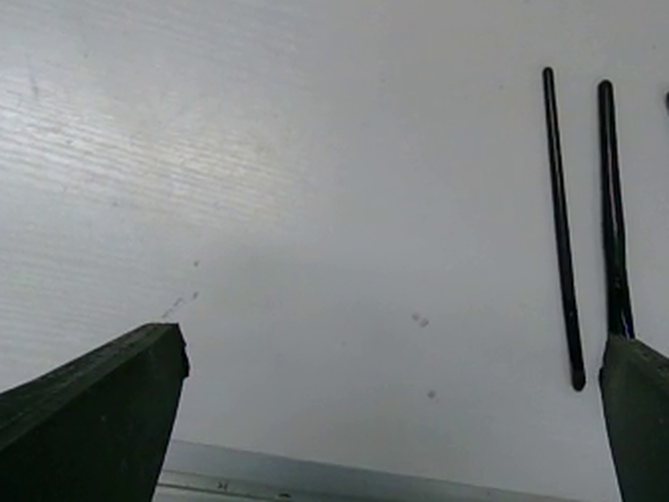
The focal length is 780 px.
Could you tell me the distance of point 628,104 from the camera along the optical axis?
1.369 feet

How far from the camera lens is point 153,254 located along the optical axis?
395 millimetres

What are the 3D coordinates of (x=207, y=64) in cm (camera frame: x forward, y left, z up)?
(39.5, 6.2, 9.2)

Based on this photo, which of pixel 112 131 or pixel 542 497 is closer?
pixel 112 131

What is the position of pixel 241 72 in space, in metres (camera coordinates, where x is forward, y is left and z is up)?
(0.397, 0.046, 0.089)

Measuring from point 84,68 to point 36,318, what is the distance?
0.123 meters

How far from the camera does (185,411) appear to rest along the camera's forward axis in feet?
1.311

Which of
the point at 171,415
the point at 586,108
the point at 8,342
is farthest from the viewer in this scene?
the point at 586,108

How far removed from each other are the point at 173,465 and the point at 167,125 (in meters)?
0.171

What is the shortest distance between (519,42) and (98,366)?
34.3cm

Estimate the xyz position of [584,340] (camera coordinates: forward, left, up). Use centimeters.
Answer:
(41.8, -13.8, -4.9)

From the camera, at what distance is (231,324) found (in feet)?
1.313

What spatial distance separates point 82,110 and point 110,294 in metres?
0.090

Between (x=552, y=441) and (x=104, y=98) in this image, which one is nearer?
(x=104, y=98)

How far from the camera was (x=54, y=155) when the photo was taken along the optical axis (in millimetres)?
390

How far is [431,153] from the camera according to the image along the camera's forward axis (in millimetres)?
407

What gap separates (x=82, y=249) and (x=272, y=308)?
9.6cm

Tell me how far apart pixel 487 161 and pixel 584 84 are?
7.0 cm

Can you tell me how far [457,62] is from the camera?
40.7cm

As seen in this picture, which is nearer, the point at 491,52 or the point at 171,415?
the point at 171,415

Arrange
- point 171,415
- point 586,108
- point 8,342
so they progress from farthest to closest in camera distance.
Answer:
point 586,108, point 8,342, point 171,415

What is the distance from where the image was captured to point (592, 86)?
1.362ft

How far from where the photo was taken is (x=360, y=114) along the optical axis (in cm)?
40.3
